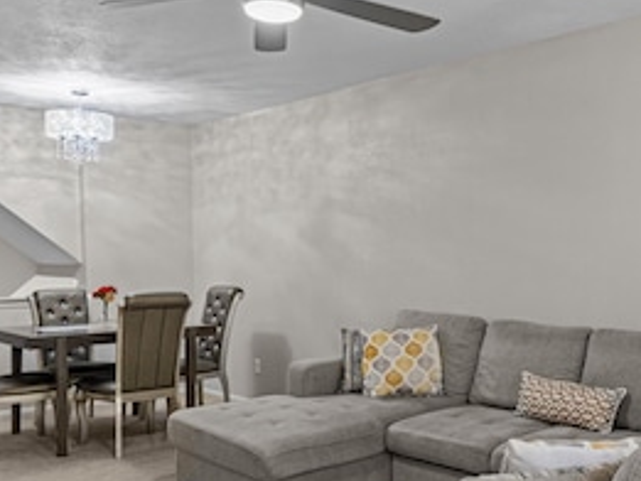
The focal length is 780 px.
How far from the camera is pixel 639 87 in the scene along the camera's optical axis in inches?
148

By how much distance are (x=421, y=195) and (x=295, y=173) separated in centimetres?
134

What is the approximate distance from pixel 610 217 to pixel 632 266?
0.28 metres

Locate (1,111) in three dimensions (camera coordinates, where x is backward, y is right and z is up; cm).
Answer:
(-618, -233, 94)

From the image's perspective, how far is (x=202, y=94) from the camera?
5.75 m

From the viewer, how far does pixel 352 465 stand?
3.60 meters

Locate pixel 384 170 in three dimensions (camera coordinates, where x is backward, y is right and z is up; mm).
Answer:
(-5185, 442, 457)

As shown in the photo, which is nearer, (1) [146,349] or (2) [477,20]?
(2) [477,20]

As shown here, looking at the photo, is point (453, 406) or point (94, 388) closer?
point (453, 406)

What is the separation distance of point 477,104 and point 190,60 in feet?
5.62

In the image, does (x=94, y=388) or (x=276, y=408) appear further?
(x=94, y=388)

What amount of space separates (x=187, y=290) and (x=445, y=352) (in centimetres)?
345

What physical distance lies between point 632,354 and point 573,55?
163cm

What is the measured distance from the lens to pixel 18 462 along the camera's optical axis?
4.86 metres

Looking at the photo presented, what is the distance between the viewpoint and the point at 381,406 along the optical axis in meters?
3.92

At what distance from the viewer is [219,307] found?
6022mm

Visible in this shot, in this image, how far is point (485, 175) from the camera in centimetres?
451

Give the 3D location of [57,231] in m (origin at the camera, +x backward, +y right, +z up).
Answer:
(-6.50, -2.05, 0.05)

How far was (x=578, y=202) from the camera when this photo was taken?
4.02 metres

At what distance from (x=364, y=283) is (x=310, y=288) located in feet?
2.00

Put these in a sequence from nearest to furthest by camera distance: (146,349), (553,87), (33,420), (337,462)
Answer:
(337,462)
(553,87)
(146,349)
(33,420)

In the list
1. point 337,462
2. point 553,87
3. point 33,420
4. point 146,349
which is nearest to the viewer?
point 337,462

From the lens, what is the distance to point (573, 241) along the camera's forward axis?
4.04m
